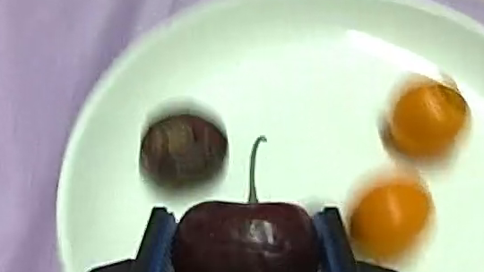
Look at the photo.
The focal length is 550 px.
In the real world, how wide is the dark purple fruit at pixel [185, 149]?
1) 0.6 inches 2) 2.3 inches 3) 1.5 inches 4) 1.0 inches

3

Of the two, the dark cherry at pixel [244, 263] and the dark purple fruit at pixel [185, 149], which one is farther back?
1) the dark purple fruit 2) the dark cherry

1

